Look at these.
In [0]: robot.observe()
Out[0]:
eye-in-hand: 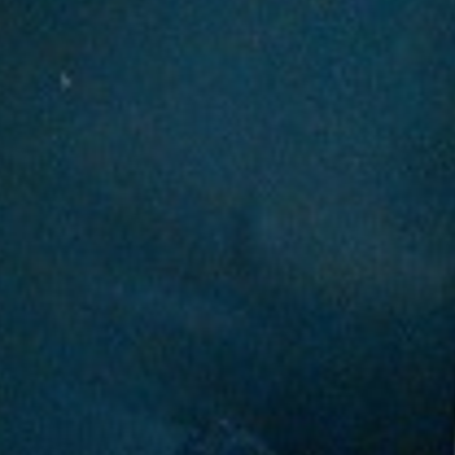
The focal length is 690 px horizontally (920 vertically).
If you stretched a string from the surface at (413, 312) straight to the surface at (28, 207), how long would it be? Around 5 in
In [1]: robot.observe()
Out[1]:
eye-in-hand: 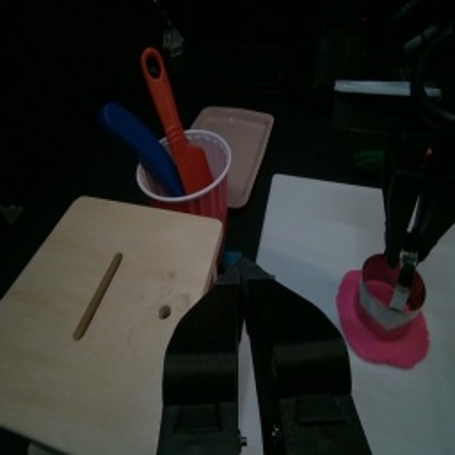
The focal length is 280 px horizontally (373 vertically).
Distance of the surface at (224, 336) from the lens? Around 3 in
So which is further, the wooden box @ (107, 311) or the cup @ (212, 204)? The cup
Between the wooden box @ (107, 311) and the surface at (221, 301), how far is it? Around 5 in
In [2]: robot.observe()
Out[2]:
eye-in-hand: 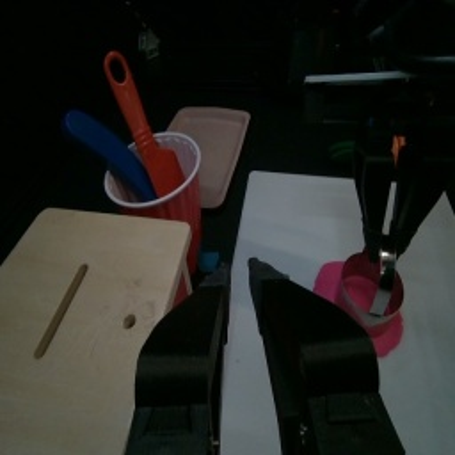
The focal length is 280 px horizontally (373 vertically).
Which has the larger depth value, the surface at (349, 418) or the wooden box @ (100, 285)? The wooden box @ (100, 285)
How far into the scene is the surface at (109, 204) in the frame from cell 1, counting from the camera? Around 10 in
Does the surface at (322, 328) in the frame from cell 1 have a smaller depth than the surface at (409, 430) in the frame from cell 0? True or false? True
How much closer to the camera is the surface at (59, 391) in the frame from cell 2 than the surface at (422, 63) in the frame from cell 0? 2 in
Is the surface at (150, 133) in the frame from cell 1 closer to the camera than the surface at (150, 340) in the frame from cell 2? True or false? False
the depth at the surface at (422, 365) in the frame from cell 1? Around 10 in
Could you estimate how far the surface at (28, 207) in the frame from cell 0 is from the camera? Around 9 in
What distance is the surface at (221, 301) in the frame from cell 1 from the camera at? Around 4 in
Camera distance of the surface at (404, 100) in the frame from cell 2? Around 7 in
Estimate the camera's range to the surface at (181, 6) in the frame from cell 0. Around 9 in
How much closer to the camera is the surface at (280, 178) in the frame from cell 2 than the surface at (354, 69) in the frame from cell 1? 4 in
